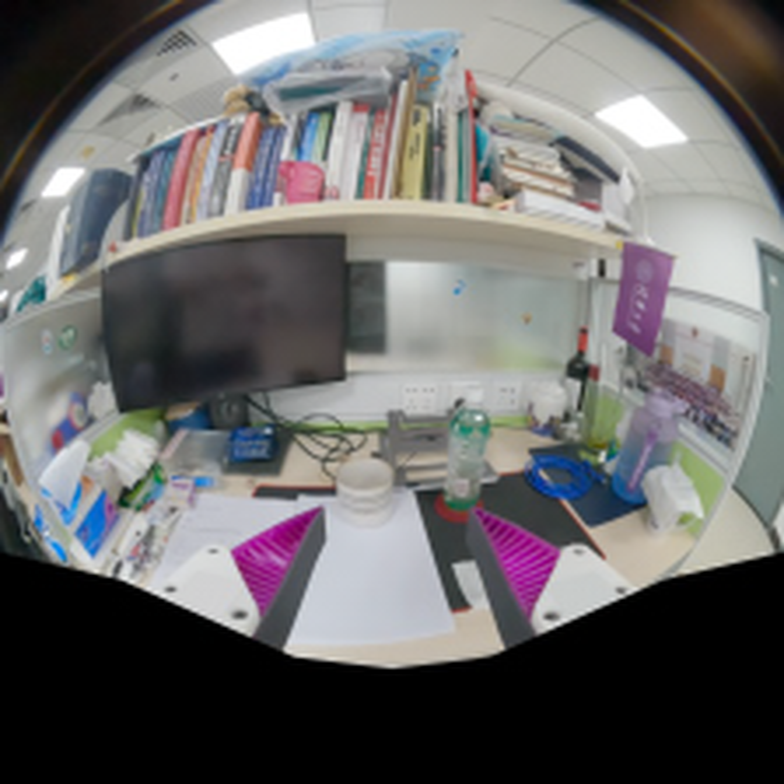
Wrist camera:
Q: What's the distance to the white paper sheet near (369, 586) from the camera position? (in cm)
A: Somewhere near 34.2 cm.
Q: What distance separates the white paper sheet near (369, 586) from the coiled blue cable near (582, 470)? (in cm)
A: ~49.6 cm
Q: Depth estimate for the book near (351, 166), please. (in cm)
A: That's 40.6 cm.
